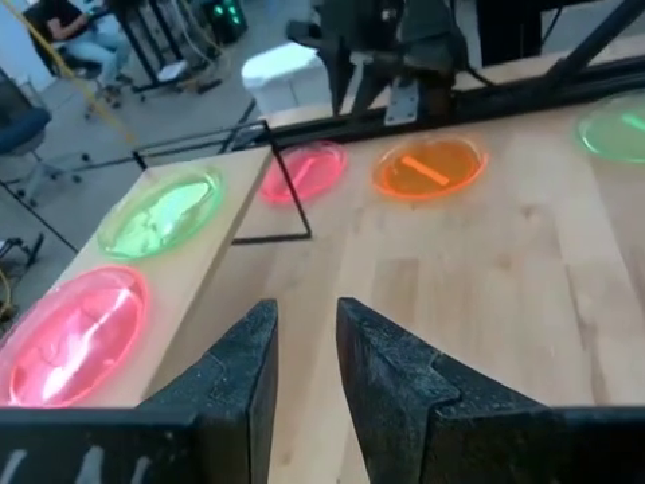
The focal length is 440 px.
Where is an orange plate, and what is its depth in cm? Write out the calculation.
Location: (432, 167)
Edge pixels: (373, 174), (485, 164)
Span in the image = sqrt((485 - 373)**2 + (174 - 164)**2) = 112 px
Actual span ~ 15.0 cm
Distance = focal length * actual span / span in the image = 440 * 15.0 / 112 = 58.9 cm
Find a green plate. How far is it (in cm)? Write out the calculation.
Location: (156, 219)
Edge pixels: (103, 250), (222, 183)
Span in the image = sqrt((222 - 103)**2 + (250 - 183)**2) = 137 px
Actual span ~ 14.6 cm
Distance = focal length * actual span / span in the image = 440 * 14.6 / 137 = 46.9 cm
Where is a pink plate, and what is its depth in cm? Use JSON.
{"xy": [61, 350], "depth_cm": 37.2}
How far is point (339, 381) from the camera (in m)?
0.422
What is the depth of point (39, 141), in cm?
354.7
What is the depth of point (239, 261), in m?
0.616
